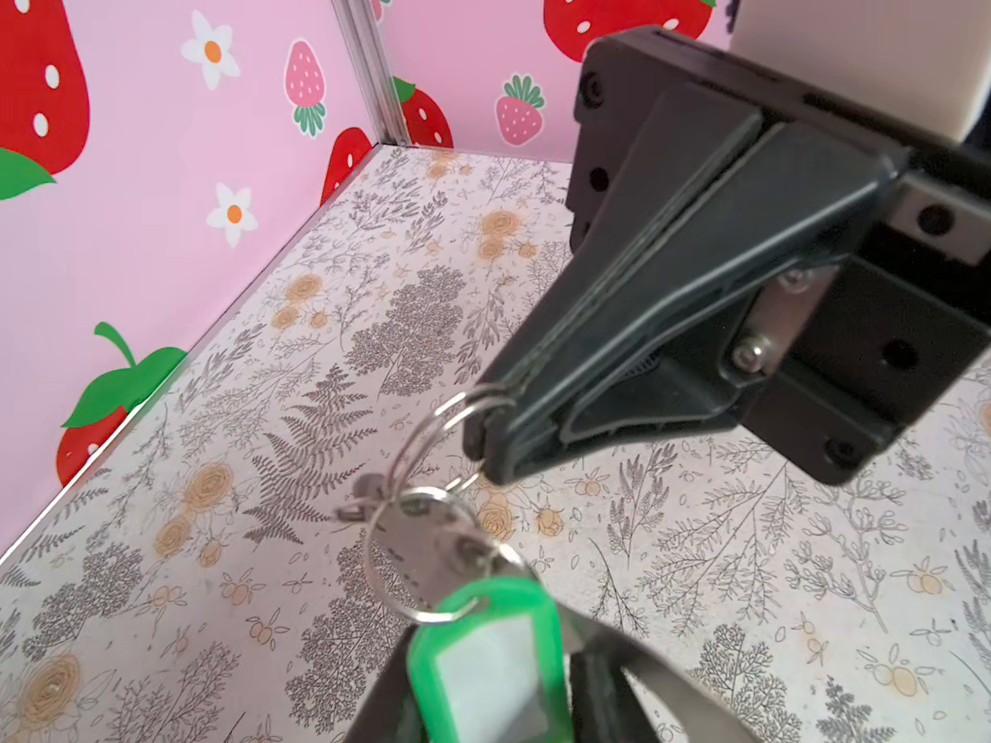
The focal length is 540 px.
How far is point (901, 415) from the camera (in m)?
0.118
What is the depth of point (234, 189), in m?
0.585
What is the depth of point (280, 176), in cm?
63.8
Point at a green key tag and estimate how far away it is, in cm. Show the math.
Position in the image: (486, 661)
Edges: (415, 698), (564, 679)
Size in the image = sqrt((564 - 415)**2 + (698 - 679)**2) = 150 px
Actual size ~ 2.2 cm
Distance = focal length * actual size / size in the image = 540 * 2.2 / 150 = 7.9 cm
